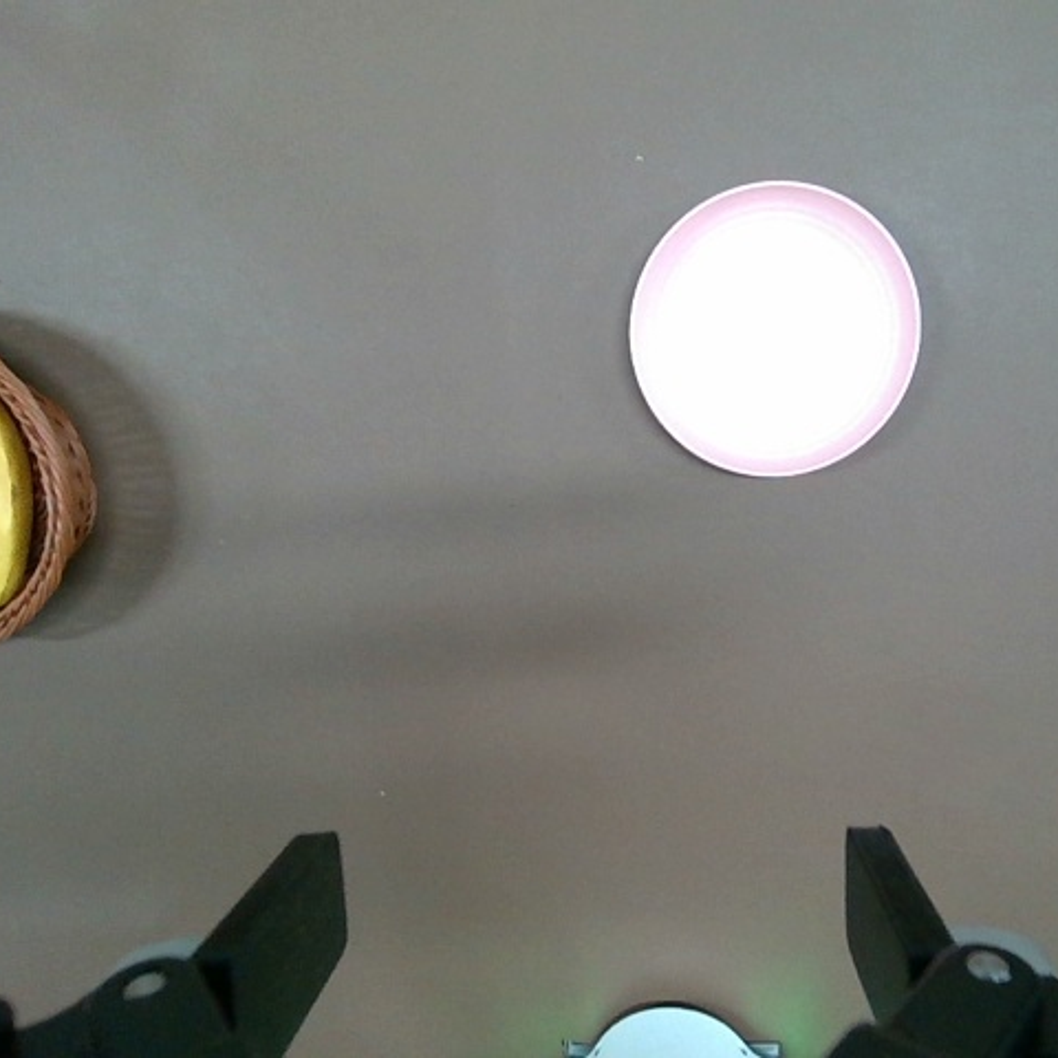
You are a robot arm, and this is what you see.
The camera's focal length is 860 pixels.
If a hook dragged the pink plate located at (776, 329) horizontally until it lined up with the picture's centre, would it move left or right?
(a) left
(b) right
a
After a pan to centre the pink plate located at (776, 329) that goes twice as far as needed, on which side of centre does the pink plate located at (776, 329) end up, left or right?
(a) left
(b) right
a
